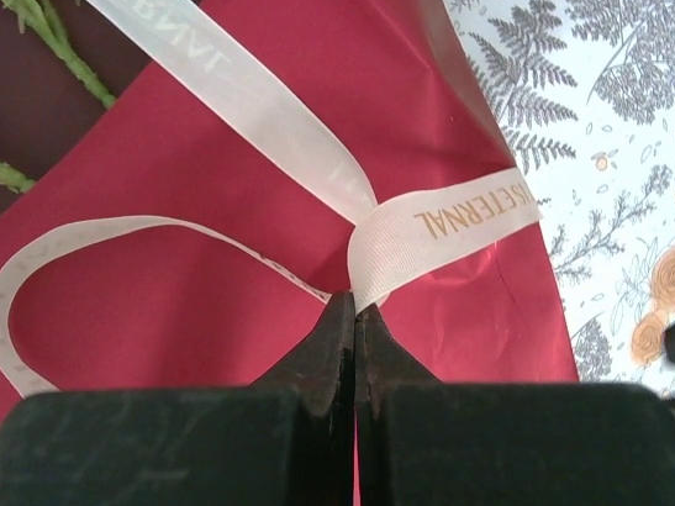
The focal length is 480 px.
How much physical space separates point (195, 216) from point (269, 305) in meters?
0.04

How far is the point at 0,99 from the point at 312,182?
0.12 m

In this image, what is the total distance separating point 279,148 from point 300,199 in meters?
0.02

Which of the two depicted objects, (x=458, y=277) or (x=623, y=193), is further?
(x=623, y=193)

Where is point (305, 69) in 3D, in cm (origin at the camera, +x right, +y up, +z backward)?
(-1.2, 6.7, -17.5)

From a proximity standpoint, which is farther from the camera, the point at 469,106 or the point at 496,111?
the point at 496,111

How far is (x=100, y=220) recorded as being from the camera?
0.561 ft

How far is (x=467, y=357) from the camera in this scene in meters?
0.22

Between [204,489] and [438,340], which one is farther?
[438,340]

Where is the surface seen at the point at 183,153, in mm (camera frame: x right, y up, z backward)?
(-55, 36, -173)

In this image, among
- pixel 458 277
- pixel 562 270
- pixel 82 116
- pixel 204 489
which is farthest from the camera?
pixel 562 270

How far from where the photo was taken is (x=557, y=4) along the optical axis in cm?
24.4

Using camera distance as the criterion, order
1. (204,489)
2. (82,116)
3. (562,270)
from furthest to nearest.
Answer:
(562,270) → (82,116) → (204,489)

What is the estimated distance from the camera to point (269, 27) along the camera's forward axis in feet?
0.56

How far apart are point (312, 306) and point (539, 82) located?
0.555 ft

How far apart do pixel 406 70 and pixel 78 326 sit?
15.1cm

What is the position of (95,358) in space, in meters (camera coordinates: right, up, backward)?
(-0.087, -0.038, -0.176)

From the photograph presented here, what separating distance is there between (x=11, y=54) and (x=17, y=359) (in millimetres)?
113

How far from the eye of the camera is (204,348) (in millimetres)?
186

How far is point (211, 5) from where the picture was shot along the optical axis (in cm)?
16.6

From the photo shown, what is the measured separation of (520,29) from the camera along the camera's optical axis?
0.24 m

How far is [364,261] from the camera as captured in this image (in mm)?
138

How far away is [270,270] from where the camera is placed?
19.0 centimetres
